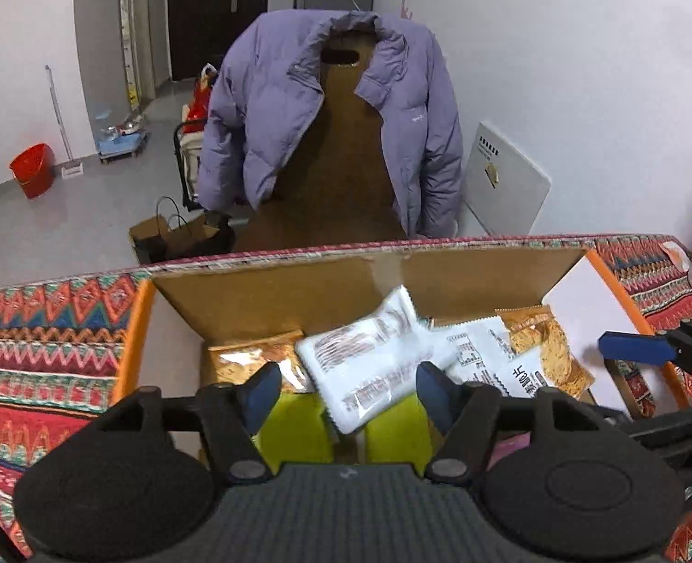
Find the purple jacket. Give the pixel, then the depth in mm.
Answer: (280, 115), 721 millimeters
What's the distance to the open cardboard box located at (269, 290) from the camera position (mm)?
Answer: 202
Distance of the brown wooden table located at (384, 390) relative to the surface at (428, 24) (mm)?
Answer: no brown wooden table in this image
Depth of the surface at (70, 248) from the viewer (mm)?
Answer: 1330
